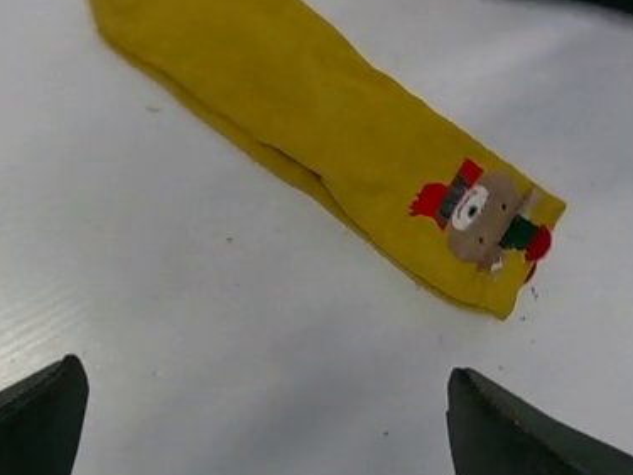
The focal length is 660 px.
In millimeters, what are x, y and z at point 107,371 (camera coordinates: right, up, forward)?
(-99, -63, 304)

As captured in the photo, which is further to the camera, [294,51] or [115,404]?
[294,51]

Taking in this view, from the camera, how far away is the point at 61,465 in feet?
0.426

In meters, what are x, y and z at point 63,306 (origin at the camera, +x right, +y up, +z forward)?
(-0.119, -0.033, 0.305)

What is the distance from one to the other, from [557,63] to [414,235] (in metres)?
0.152

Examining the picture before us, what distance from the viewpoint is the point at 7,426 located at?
105 mm

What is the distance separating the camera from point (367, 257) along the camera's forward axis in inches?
13.84

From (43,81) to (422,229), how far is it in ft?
0.668

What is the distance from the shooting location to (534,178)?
389 mm

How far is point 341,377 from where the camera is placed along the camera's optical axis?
334 millimetres

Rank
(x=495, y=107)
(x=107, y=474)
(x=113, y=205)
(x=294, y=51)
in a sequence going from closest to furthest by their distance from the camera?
(x=107, y=474) < (x=113, y=205) < (x=294, y=51) < (x=495, y=107)

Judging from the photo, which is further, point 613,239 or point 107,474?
point 613,239

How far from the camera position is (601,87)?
1.364 feet

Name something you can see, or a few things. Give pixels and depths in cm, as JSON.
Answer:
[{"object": "sock", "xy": [311, 120], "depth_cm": 34.5}]

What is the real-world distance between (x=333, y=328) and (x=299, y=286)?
28mm

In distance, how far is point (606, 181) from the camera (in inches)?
15.86

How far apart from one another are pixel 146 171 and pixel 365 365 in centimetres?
14.8

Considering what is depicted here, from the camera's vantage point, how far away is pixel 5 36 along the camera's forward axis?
32.4cm
